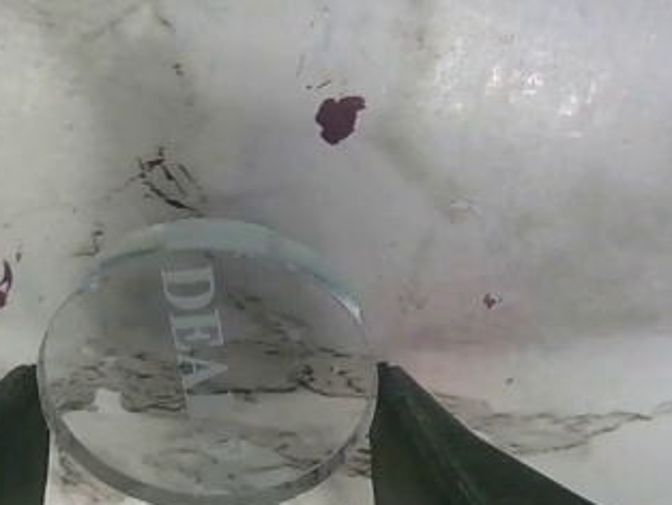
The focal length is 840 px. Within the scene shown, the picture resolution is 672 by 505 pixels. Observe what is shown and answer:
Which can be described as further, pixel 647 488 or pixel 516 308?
pixel 647 488

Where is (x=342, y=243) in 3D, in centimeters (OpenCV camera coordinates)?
(0.1, -0.2, 16.4)

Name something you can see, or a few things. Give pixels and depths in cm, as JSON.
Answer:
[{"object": "dealer button", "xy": [205, 351], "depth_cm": 14.7}]

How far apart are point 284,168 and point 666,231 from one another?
0.243ft

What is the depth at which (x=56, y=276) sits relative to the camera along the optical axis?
16.3cm

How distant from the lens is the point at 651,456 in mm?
196

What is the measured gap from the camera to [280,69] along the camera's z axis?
14.6 cm

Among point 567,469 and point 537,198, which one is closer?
point 537,198

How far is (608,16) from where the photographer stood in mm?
146

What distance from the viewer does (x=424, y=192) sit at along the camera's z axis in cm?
16.0

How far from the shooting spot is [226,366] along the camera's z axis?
0.490 feet

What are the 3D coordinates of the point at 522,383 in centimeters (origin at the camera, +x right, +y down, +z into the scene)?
(3.9, 2.8, 18.3)

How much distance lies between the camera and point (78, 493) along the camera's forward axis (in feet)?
0.627

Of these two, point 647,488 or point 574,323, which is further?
point 647,488

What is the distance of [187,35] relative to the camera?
0.142m

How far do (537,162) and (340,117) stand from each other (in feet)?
0.123

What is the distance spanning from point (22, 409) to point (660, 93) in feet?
0.391

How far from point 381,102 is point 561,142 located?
3.4 cm
